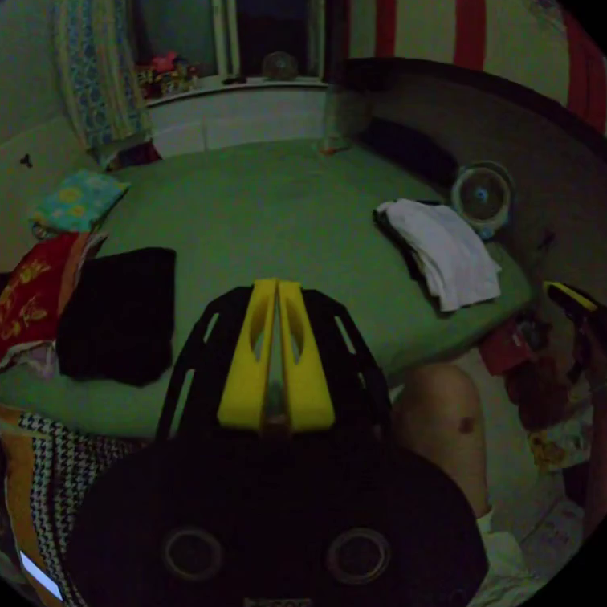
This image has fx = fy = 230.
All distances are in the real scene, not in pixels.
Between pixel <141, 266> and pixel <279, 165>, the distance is 108.9cm.
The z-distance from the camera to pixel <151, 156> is 137.3cm.
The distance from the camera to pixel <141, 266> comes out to 59.7cm.
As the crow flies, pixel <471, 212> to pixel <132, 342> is 148.7cm.
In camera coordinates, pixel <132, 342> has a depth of 46.3cm.
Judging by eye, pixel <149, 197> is 101.9cm from the camera.
